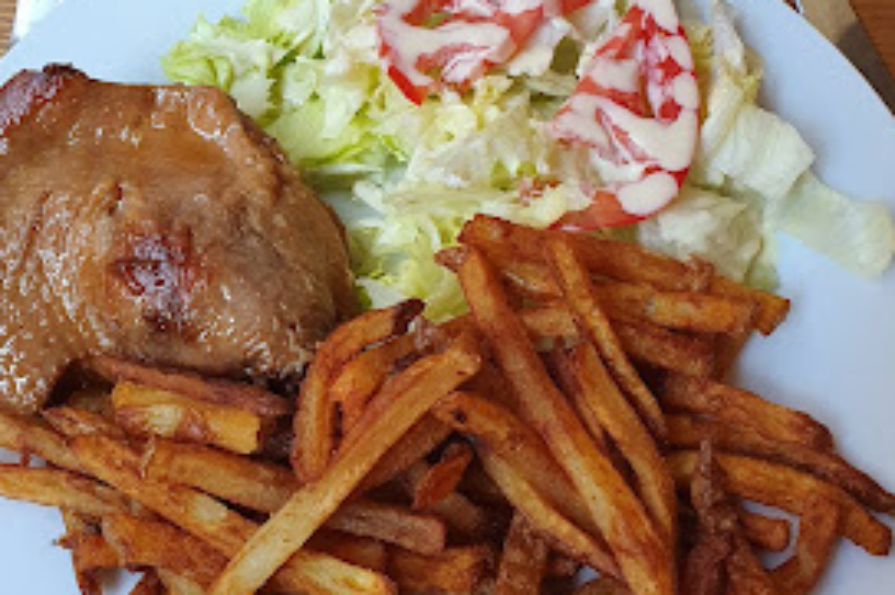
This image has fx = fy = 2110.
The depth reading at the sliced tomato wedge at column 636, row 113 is 22.0 inches.
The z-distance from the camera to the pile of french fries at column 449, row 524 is 19.6 inches.
